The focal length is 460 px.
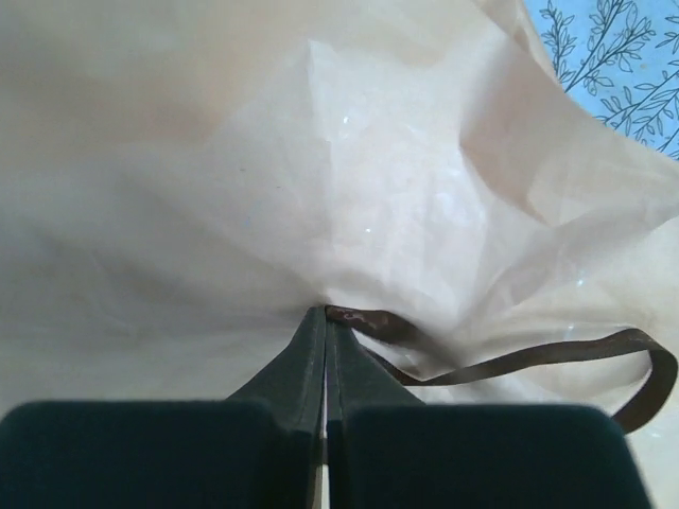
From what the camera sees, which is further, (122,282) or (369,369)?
(122,282)

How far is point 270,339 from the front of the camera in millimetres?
160

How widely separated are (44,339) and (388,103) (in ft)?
0.476

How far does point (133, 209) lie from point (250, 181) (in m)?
0.040

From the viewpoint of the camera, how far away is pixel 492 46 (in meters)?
0.140

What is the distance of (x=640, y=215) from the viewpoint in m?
0.161

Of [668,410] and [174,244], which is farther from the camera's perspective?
[668,410]

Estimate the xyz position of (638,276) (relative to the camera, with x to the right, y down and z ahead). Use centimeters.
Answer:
(10.7, 0.8, 16.3)

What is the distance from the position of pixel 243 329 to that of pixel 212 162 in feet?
0.189

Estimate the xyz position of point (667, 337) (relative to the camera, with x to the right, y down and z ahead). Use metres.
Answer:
(0.126, 0.032, 0.175)

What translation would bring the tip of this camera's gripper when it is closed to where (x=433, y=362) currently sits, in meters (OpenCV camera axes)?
(0.037, 0.018, 0.011)

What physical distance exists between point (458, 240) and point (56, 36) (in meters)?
0.137

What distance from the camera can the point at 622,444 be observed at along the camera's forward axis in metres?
0.032

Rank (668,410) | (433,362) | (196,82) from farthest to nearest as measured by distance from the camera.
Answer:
(668,410) → (433,362) → (196,82)

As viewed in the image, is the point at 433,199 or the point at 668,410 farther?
the point at 668,410

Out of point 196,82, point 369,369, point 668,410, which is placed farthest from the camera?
point 668,410

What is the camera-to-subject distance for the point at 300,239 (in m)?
0.148

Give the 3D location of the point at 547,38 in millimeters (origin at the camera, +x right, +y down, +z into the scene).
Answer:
(67, -70, 147)

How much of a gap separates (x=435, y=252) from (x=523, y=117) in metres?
0.053

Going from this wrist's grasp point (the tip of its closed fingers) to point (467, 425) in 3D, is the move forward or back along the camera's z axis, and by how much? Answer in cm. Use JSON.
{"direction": "back", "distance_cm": 11.6}

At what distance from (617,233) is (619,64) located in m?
0.057

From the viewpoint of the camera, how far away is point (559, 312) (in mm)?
159

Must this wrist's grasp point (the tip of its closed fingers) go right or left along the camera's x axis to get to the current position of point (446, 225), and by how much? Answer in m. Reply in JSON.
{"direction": "right", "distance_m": 0.038}

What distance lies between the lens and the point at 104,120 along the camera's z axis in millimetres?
142

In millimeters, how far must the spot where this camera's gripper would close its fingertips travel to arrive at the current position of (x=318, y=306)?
6

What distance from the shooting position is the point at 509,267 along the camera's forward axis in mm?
152

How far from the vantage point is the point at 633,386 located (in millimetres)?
185
